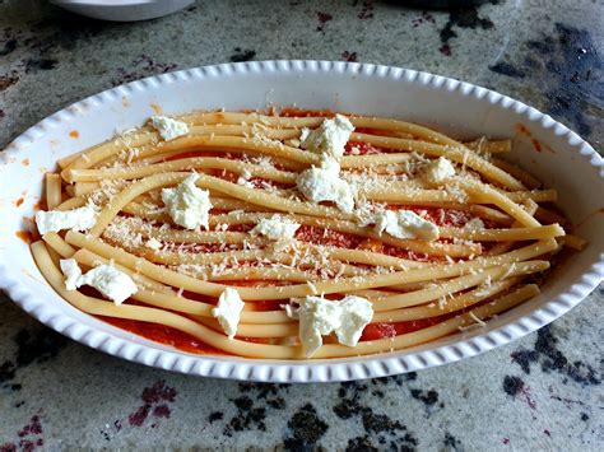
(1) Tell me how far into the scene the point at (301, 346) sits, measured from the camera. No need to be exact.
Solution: 46 cm
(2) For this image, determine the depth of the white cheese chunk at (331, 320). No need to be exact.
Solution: 46 cm
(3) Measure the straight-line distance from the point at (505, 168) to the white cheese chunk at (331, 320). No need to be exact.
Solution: 15 cm
